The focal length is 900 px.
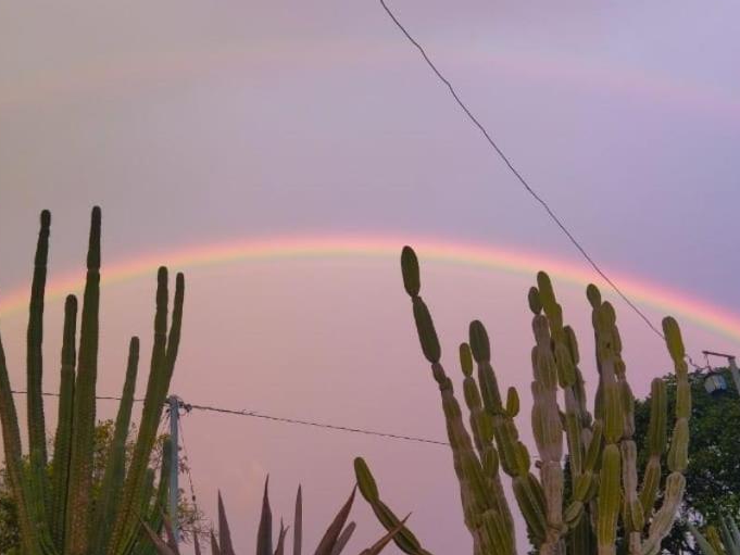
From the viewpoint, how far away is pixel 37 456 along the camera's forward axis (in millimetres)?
5127

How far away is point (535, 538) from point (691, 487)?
74.5ft

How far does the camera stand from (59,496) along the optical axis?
16.6 ft

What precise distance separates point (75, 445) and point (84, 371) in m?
0.44

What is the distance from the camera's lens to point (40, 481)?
201 inches

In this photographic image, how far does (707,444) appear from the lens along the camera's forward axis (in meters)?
26.6

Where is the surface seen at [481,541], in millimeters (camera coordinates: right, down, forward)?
(680, 1630, 5674)

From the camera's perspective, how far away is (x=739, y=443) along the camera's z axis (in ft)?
85.8

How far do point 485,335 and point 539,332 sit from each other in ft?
1.26

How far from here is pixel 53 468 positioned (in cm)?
514

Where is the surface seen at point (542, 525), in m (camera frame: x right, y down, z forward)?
(1.05, 1.52, 5.67)

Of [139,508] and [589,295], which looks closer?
[139,508]

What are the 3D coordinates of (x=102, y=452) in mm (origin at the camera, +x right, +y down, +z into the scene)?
(-6921, 4527, 22930)

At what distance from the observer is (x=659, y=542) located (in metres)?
5.62

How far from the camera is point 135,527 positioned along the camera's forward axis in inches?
204

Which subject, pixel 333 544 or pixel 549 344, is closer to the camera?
pixel 333 544

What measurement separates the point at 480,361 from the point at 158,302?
2269 millimetres

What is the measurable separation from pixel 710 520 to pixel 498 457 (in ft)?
68.9

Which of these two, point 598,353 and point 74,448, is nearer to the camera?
point 74,448

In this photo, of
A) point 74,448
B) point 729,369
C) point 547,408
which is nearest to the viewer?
point 74,448

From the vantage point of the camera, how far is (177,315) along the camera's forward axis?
614cm

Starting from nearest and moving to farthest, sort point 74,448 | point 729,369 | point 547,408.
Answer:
point 74,448 → point 547,408 → point 729,369

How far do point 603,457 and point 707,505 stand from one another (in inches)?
862
